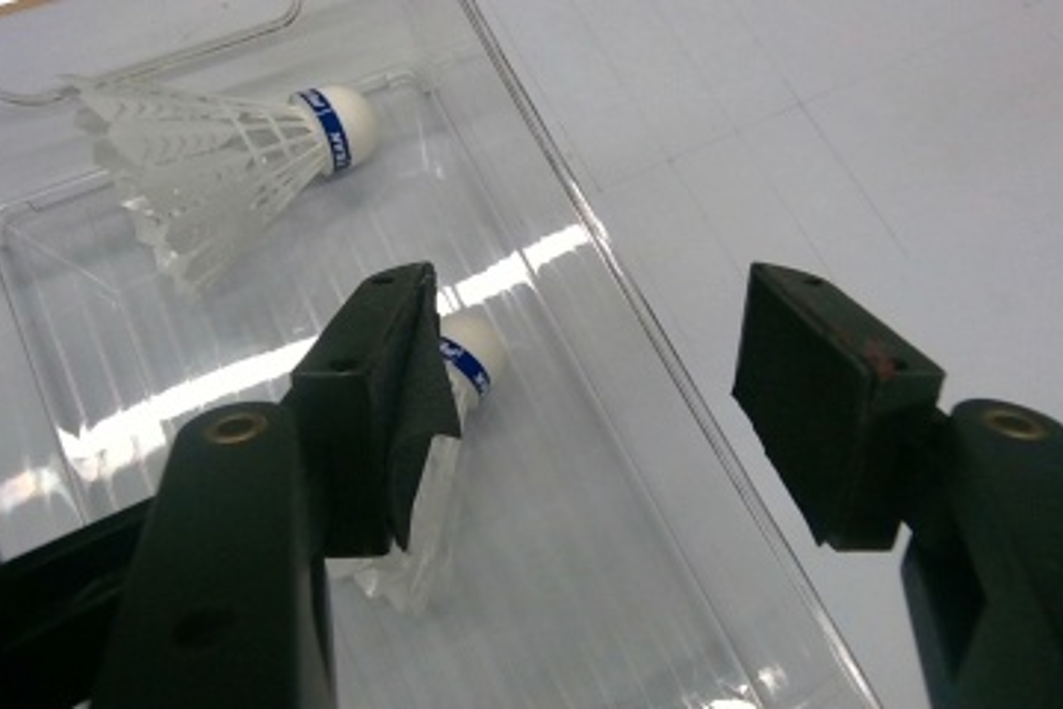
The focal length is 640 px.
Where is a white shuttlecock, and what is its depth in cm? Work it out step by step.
Pixel: (208, 158)
Edges: (220, 271), (224, 99)
Size in pixels = sqrt((224 - 220)^2 + (271 - 99)^2) = 172 px
Real size ≈ 4.7 cm
Depth = focal length * real size / size in pixels = 640 * 4.7 / 172 = 17.5 cm
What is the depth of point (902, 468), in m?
0.08
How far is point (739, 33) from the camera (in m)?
0.26
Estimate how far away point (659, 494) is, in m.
0.20
